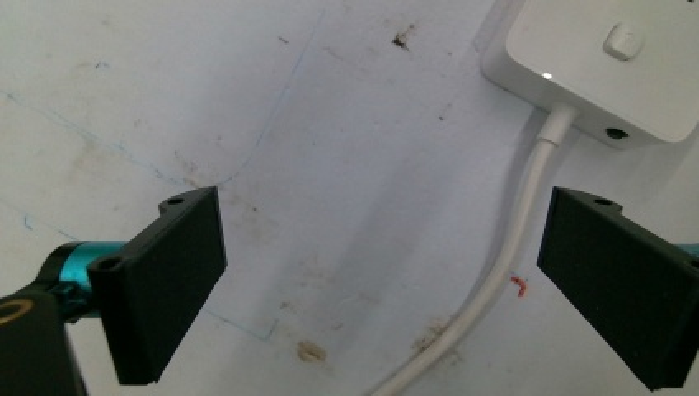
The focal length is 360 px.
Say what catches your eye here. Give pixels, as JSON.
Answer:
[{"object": "cord", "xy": [515, 248]}]

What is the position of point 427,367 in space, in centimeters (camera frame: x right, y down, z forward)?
(4.0, 8.6, 18.2)

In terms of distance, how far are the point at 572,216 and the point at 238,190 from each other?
0.147 metres

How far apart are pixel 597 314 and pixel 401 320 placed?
0.112 metres

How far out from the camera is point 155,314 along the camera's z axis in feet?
0.232

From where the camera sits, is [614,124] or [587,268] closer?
[587,268]

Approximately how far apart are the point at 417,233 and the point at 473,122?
6.1 centimetres

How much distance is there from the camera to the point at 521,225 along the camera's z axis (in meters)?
0.169

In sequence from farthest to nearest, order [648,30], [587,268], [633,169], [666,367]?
[633,169], [648,30], [587,268], [666,367]

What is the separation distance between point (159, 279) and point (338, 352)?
0.442 feet

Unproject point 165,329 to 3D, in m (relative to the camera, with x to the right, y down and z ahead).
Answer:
(-0.038, 0.027, 0.074)

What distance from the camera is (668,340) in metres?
0.064

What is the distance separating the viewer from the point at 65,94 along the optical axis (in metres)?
0.183

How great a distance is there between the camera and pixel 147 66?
0.181 meters

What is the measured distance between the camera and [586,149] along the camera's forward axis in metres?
0.176

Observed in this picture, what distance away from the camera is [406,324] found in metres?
0.184

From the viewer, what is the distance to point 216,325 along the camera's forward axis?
0.616 feet

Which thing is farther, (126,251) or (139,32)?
(139,32)
